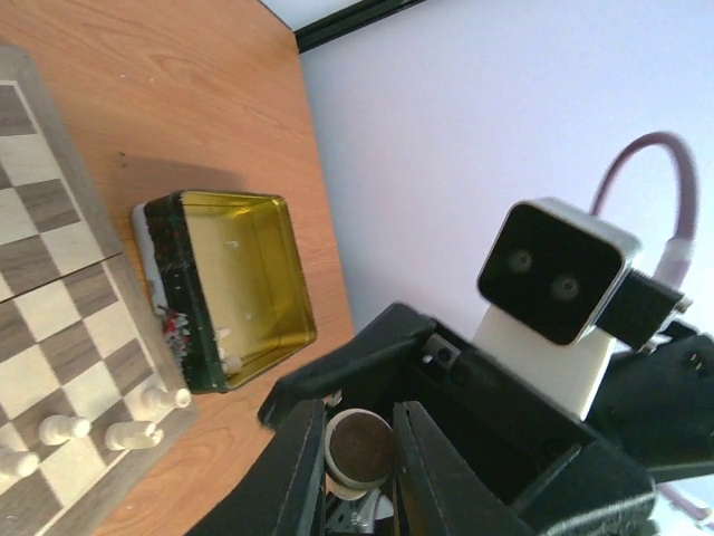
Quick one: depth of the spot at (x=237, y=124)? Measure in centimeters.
53.2 centimeters.
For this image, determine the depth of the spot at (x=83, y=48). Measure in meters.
0.345 meters.
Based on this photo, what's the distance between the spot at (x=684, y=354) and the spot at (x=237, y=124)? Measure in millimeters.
495 millimeters.
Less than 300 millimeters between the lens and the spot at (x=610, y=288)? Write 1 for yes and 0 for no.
1
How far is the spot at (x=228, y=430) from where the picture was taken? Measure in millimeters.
413 millimeters.
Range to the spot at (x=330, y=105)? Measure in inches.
31.8 inches.
